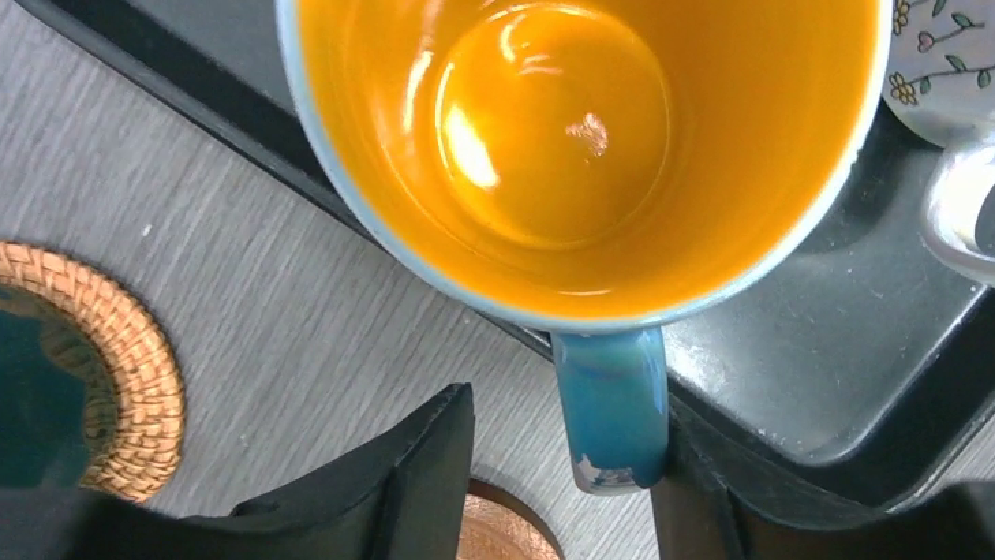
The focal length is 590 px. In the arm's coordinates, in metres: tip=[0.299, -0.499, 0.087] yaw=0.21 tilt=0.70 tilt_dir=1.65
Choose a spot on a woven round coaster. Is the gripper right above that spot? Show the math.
Woven round coaster: at (86, 309)
Going straight down, the gripper lands at: (556, 396)
Gap right in the image ≈ -0.143 m
Gap up in the image ≈ 0.017 m
Image right, in the arm's axes = (cos(yaw), sin(yaw)) = (cos(0.21), sin(0.21)) = (0.978, 0.208)
Image up, in the arm's axes = (-sin(yaw), cos(yaw)) = (-0.208, 0.978)
Move = gap right × image right + gap up × image up = -0.143 × (0.978, 0.208) + 0.017 × (-0.208, 0.978) = (-0.143, -0.013) m
New position = tip + move = (0.299, -0.499) + (-0.143, -0.013) = (0.156, -0.512) m
Length of the move = √((-0.143)² + (-0.013)²) = 0.144 m
Lined up (within 0.02 m)? 0.144 ≥ 0.02, so no
